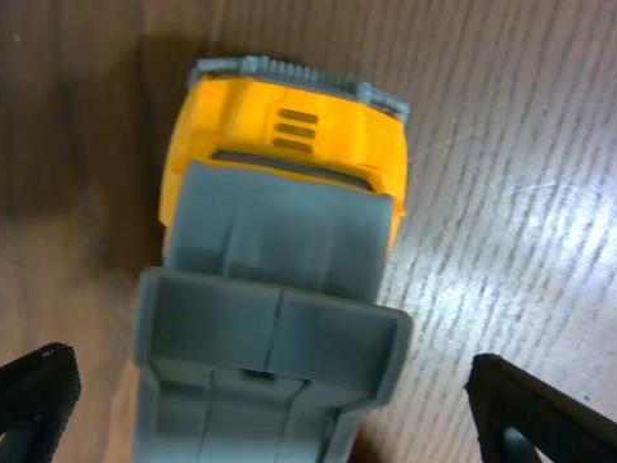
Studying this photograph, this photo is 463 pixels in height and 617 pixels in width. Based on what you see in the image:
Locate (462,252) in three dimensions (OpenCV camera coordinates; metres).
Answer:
(0.052, 0.007, 0.148)

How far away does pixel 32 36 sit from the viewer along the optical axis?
0.12 meters

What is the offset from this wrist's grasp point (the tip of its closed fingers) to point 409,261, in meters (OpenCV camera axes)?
(0.044, -0.024, 0.053)

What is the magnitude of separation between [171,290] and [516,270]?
12.7cm

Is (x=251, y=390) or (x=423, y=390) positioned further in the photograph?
(x=423, y=390)

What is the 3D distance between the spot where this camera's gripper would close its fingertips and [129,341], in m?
0.08

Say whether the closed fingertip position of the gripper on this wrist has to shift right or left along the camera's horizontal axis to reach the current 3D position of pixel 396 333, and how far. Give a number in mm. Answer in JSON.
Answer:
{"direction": "right", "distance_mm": 23}

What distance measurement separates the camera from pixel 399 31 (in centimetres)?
12.5

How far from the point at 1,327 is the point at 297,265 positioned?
0.454ft

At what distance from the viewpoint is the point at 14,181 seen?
13.0 centimetres

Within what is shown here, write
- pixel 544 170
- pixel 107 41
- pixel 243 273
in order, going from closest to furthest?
pixel 243 273 → pixel 107 41 → pixel 544 170

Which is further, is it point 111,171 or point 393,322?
point 111,171

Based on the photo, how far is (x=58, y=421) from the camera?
86mm

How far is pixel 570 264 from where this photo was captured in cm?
15.2

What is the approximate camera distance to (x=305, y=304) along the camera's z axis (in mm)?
68

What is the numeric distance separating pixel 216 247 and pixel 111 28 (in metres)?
0.09

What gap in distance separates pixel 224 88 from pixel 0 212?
0.10 metres

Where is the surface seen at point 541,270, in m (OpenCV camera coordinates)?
(0.080, 0.014, 0.152)

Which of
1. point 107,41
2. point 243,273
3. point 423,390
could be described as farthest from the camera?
point 423,390

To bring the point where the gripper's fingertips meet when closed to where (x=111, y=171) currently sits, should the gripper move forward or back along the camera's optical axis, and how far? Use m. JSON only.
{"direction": "forward", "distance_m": 0.037}

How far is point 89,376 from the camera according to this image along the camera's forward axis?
6.07 inches

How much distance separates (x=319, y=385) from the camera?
73 millimetres

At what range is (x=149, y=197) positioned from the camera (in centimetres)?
13.5

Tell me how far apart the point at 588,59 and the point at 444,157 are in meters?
0.05

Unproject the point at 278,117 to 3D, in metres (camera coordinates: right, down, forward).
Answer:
(-0.006, -0.024, 0.087)

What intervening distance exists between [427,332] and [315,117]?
0.10 metres
